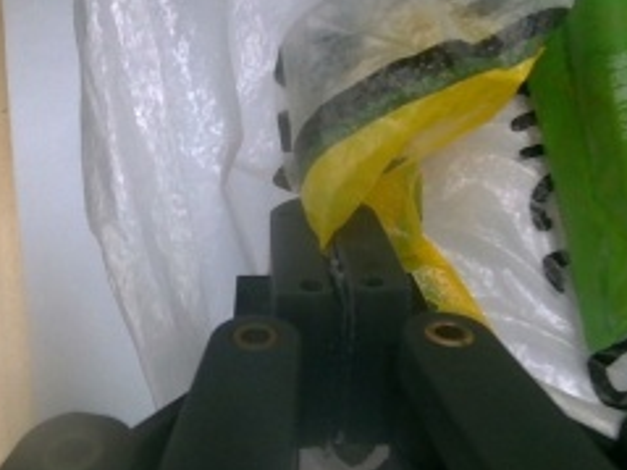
The z-distance from the camera to point (266, 392) is 6 cm.
From the camera's viewpoint, the closer of point (371, 116) and point (114, 211) is point (371, 116).
Going straight from point (114, 211) to point (6, 347) covers 4 cm.
